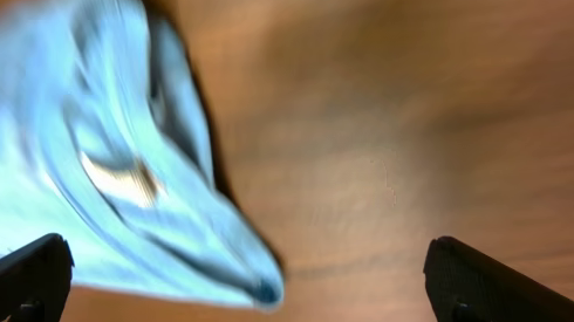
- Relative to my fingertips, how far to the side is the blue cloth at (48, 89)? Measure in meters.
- Maybe 0.119 m left.
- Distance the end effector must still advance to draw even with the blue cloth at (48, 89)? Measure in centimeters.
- Approximately 13.8 cm.
